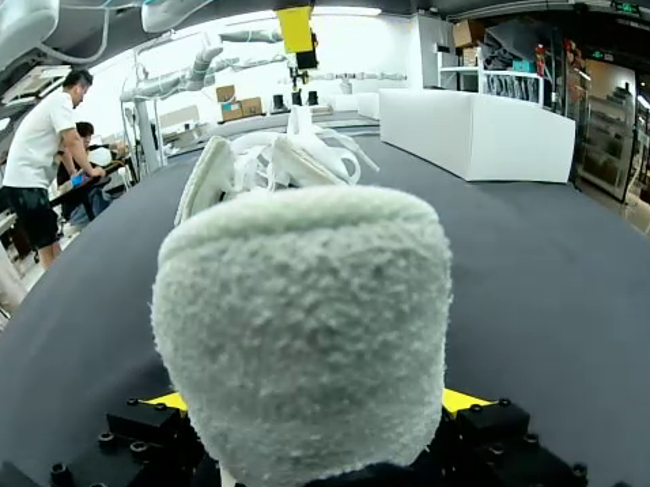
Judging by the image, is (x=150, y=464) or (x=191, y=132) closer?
(x=150, y=464)

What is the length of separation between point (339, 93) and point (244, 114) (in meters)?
1.44

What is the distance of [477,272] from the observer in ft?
0.67

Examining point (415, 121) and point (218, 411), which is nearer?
point (218, 411)

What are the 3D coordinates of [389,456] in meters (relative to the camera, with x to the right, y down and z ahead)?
(0.017, 0.052, 0.055)

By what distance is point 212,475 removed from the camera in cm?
8.4

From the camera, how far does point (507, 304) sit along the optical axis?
16.9 centimetres

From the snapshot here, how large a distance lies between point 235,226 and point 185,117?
473.5 cm

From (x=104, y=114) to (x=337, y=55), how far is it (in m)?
3.66

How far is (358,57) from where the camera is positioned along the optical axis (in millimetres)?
3596

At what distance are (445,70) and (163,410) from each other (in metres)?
5.17

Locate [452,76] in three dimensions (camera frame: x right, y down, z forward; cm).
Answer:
(212.2, -291.0, 392.4)

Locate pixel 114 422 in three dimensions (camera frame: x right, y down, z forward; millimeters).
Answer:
(-62, 50, 54)

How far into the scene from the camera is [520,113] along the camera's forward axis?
350 millimetres

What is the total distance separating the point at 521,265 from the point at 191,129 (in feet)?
14.79

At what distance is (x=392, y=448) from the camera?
0.181ft

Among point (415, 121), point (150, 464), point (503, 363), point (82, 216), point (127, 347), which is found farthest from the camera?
point (82, 216)

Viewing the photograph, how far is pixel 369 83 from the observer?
3.58 meters

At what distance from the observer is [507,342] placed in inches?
5.54

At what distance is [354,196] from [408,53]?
16.406 feet

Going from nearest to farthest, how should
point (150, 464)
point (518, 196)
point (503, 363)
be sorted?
point (150, 464), point (503, 363), point (518, 196)

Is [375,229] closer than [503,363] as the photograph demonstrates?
Yes

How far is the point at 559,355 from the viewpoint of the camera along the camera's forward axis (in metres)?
0.12
